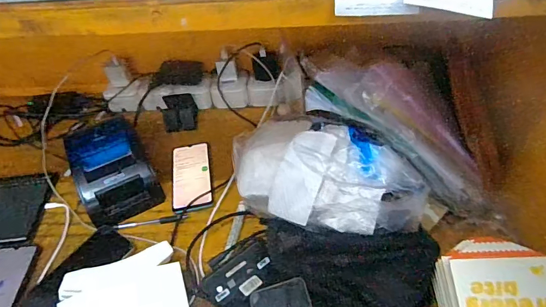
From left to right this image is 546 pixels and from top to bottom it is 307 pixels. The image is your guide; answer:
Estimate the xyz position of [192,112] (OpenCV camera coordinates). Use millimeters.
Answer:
(-172, -88, 875)

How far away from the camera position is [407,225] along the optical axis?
53.5cm

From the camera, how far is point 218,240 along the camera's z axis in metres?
0.674

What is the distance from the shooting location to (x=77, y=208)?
73.9 cm

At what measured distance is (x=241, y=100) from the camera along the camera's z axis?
89.1 centimetres

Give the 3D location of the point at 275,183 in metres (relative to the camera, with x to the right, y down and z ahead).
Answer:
(0.004, 0.043, 0.583)

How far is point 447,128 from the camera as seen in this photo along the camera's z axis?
26.14 inches

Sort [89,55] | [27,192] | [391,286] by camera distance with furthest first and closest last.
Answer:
[89,55] > [27,192] > [391,286]

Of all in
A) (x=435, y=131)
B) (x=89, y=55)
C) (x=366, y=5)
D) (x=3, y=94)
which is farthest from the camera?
(x=3, y=94)

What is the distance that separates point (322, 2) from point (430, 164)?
328mm

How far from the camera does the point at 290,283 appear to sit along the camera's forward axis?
0.542 meters

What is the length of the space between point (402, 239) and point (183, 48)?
627 mm

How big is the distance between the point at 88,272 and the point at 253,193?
0.904 ft

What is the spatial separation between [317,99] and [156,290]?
37.3 centimetres

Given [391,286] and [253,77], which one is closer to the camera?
[391,286]

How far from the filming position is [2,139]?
88.5 cm

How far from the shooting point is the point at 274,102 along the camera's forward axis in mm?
869

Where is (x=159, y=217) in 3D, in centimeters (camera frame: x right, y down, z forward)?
(-19.8, 11.1, 71.0)

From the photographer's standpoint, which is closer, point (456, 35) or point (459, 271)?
point (459, 271)

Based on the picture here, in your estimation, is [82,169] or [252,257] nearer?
[252,257]

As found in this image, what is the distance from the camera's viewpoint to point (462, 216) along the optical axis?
0.627m

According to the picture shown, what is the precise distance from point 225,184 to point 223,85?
25.3 centimetres

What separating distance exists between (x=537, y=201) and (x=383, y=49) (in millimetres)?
361
